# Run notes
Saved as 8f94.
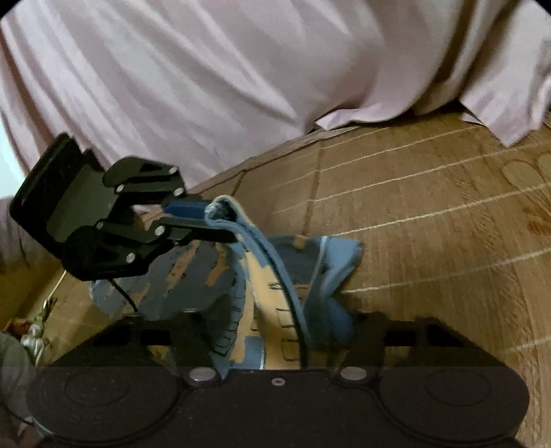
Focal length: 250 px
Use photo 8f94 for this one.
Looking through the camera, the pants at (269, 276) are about 121 mm away.
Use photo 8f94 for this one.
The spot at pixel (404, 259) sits 168 mm from the camera.
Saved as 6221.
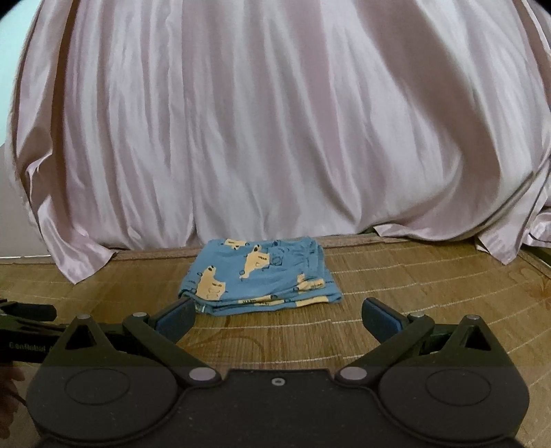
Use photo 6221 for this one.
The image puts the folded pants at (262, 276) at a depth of 377 mm.
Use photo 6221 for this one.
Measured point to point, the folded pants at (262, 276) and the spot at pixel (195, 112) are 345 mm apart.
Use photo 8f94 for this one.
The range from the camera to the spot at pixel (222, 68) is 383 mm.
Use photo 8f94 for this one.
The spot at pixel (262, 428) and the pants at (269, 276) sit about 84 mm from each other.
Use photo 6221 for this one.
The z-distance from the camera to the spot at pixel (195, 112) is 452 mm.
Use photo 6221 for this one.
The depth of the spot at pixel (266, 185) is 522 mm.
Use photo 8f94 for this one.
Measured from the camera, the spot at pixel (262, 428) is 39 mm away.
